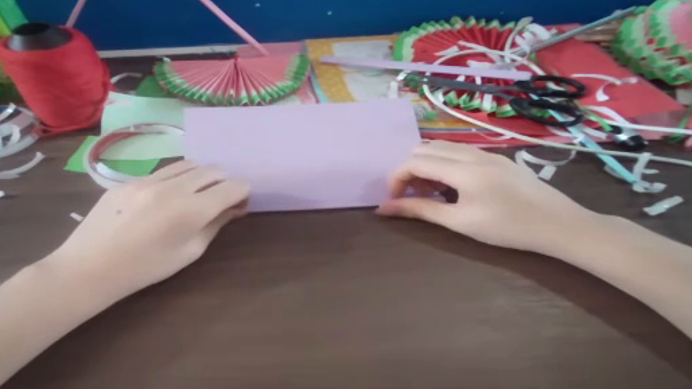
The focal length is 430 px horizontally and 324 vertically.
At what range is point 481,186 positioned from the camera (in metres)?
0.260

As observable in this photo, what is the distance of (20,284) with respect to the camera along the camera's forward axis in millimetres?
182

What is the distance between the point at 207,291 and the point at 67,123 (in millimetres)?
211

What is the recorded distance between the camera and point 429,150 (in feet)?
0.907

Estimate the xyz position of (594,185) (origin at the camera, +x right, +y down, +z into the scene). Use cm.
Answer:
(17.0, -0.9, 34.0)

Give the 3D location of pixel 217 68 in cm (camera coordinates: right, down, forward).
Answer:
(-11.7, -15.1, 37.0)

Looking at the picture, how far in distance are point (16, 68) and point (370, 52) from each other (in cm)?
30.5

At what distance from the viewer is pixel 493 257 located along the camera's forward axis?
28.2cm

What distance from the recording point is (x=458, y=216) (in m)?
0.274

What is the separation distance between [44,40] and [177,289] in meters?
0.237

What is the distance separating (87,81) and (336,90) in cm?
20.5

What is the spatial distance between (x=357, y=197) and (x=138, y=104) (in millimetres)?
212

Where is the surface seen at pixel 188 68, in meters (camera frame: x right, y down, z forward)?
(-0.144, -0.154, 0.370)

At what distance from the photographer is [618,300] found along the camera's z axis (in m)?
0.276

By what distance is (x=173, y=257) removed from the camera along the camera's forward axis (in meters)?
0.218

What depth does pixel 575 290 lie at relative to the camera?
0.276 meters

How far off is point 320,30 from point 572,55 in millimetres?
431

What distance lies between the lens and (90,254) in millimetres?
194
